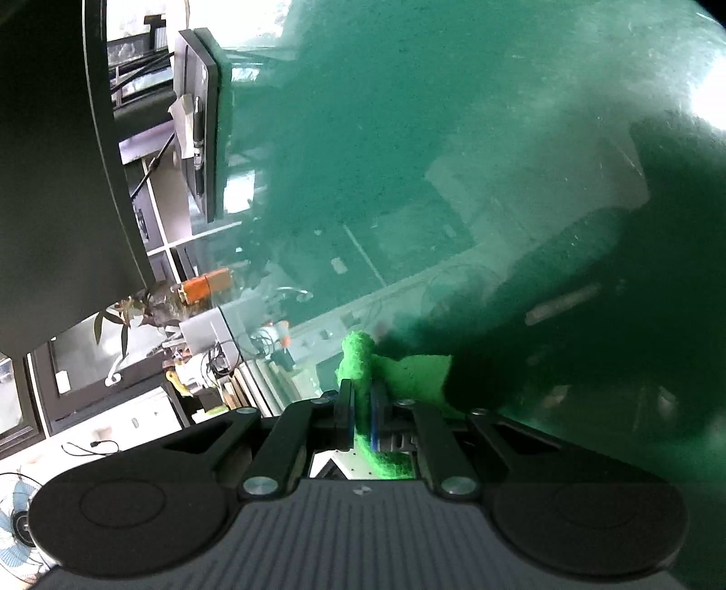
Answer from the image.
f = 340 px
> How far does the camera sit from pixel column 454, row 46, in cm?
about 8.0 cm
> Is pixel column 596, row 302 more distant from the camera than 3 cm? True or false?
true
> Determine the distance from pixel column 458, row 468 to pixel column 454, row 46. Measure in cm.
about 11.8 cm
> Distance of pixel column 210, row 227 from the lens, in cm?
about 44.9 cm
